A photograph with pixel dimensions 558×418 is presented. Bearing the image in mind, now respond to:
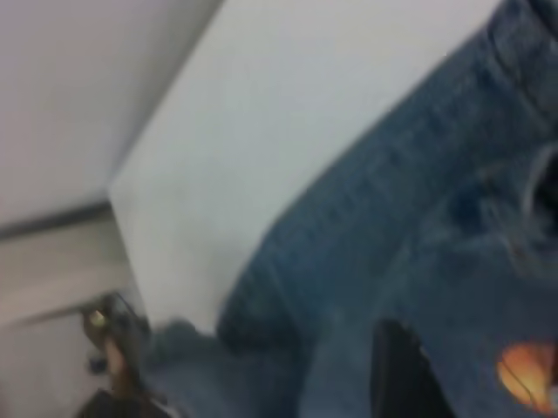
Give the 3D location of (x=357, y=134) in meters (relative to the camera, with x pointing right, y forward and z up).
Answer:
(0.038, 0.245, 0.037)

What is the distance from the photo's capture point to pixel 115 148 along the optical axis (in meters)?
0.655

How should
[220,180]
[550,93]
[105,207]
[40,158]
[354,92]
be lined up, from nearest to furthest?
[550,93] → [354,92] → [220,180] → [40,158] → [105,207]

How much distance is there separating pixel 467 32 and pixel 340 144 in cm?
9.1

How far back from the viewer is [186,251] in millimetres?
546

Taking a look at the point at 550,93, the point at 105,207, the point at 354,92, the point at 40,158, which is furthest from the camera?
the point at 105,207

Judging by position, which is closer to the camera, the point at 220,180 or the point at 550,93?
the point at 550,93

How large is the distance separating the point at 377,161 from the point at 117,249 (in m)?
0.710

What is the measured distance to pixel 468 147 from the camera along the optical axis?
19.3 centimetres

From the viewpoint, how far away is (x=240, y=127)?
0.353 metres

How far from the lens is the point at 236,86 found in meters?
0.342

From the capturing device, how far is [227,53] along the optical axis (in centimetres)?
33.9

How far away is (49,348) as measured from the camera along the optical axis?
91.10 inches

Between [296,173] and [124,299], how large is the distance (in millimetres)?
1554

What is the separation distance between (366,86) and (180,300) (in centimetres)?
44.9

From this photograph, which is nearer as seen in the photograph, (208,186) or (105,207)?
(208,186)

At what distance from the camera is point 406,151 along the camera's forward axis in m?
0.219

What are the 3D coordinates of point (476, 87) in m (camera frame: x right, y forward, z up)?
(0.069, 0.183, 0.043)

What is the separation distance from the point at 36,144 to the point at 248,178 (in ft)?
1.049

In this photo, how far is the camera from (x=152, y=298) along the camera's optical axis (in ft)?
2.524

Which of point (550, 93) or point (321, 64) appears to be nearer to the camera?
point (550, 93)

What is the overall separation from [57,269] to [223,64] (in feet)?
1.954

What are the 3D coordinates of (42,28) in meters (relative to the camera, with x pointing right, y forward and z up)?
(-0.171, 0.395, 0.137)
